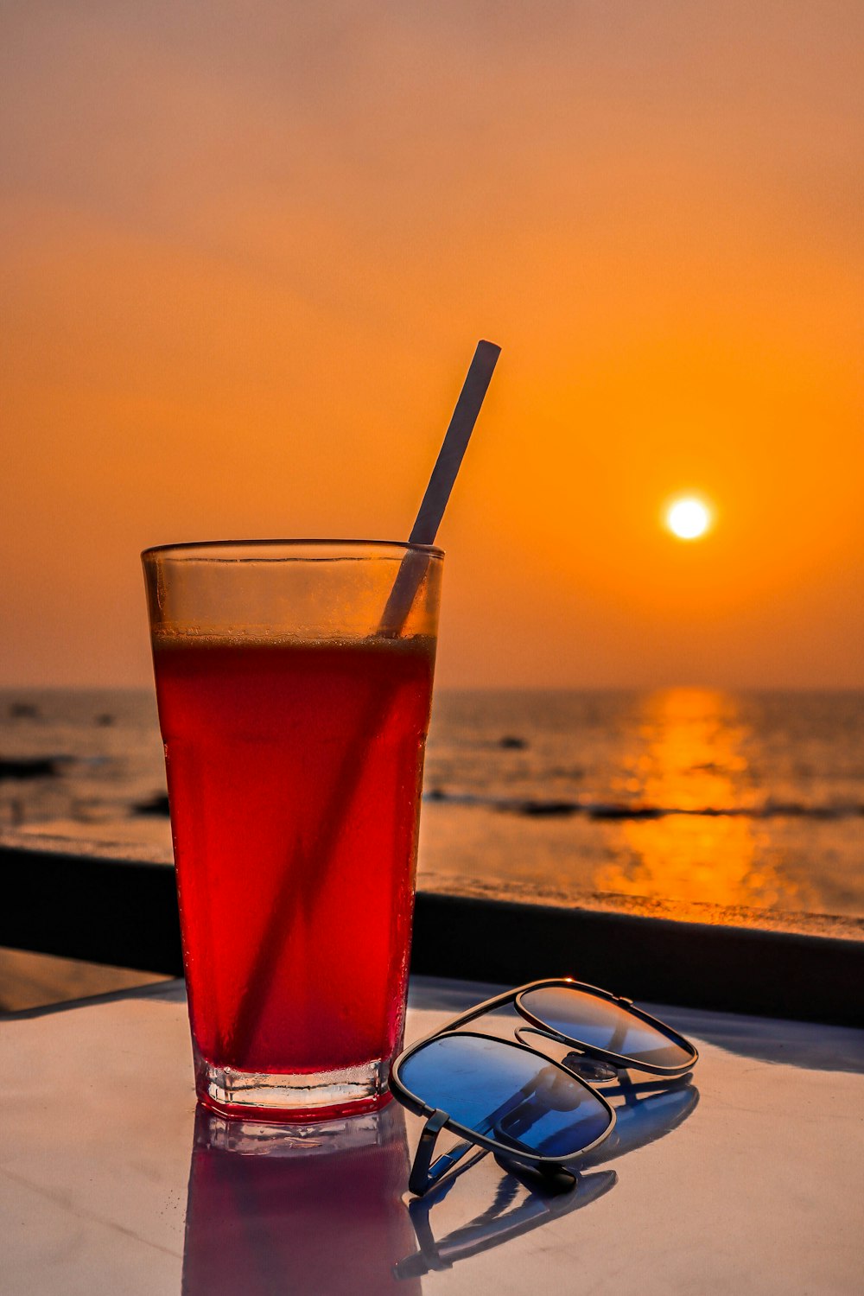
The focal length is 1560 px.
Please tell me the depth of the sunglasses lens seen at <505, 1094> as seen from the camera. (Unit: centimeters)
The camera is 41.6 centimeters from the sunglasses lens seen at <505, 1094>.
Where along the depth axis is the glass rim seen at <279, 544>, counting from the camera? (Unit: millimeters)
About 418 millimeters.
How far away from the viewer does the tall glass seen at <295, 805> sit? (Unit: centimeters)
It's about 42.6 centimeters away.
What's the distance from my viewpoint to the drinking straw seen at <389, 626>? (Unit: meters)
Depth: 0.438 meters.
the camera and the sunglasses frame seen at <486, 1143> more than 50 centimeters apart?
nope
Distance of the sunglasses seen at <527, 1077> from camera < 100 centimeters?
yep
